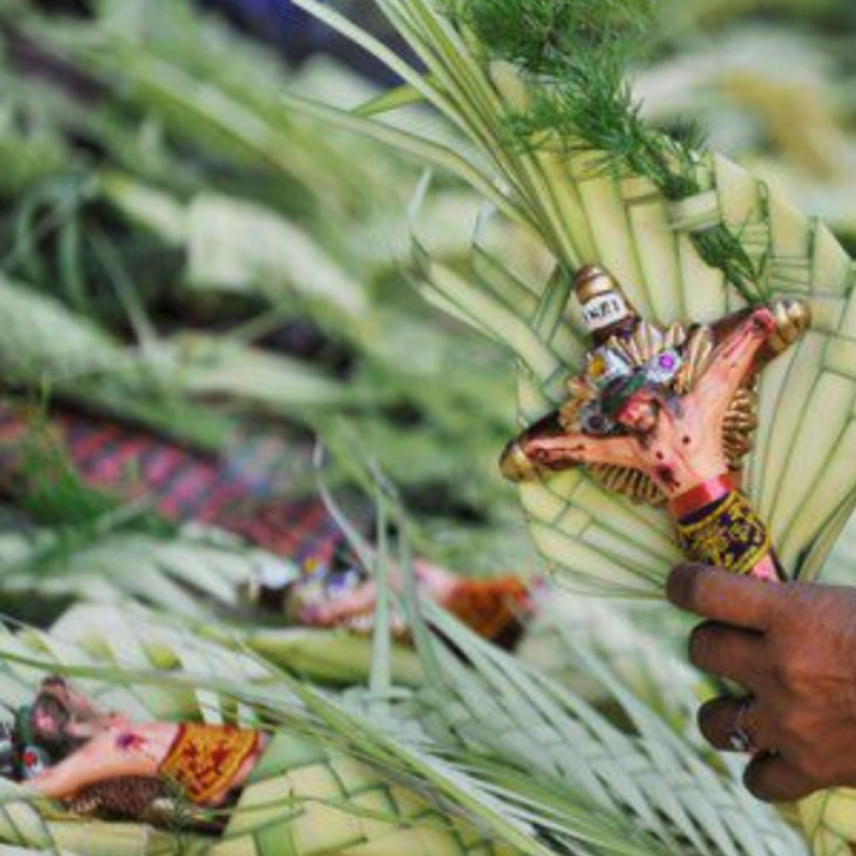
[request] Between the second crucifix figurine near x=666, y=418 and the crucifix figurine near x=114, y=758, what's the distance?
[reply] 0.271 m
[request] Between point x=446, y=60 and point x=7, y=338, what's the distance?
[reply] 0.546 m
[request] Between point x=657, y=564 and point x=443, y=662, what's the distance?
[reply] 0.131 m
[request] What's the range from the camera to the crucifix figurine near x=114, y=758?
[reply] 0.999 m
